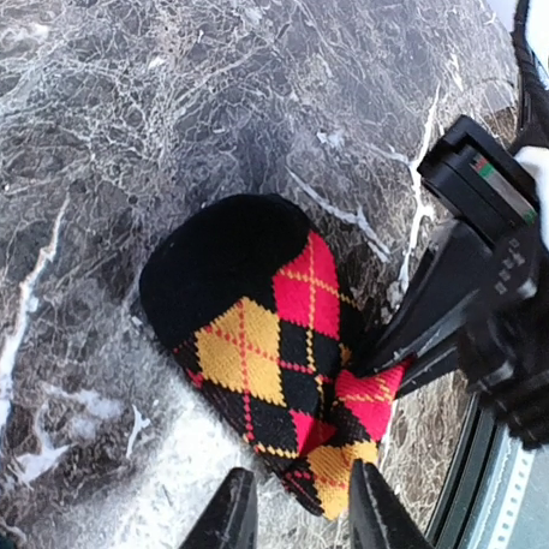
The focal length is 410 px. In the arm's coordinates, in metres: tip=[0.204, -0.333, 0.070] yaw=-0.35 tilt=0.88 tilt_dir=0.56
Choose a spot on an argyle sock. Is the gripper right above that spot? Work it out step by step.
Argyle sock: pixel (246, 298)
Where the gripper would land: (202, 441)
Offset right in the image ≈ 0.008 m
Offset up in the image ≈ 0.051 m
Image right, in the arm's axes = (cos(yaw), sin(yaw)) = (cos(-0.35), sin(-0.35)) = (0.939, -0.343)
Image up, in the arm's axes = (-sin(yaw), cos(yaw)) = (0.343, 0.939)
Move = offset right × image right + offset up × image up = 0.008 × (0.939, -0.343) + 0.051 × (0.343, 0.939) = (0.025, 0.045) m
Target = tip + move = (0.204, -0.333) + (0.025, 0.045) = (0.229, -0.288) m
Length of the move = √(0.025² + 0.045²) = 0.051 m
Lined up (within 0.02 m)? 0.051 ≥ 0.02, so no
